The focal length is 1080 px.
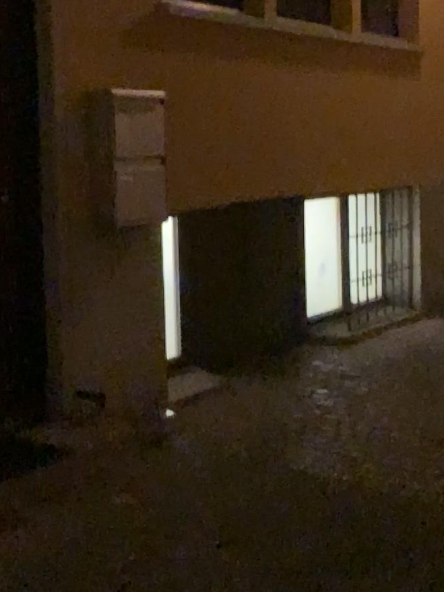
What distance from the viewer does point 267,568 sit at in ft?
12.3

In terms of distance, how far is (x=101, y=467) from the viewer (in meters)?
4.63

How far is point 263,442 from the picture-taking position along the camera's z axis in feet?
16.3

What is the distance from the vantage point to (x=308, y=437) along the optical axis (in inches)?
199

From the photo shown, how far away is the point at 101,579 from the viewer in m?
3.63

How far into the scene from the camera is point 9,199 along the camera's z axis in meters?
4.90
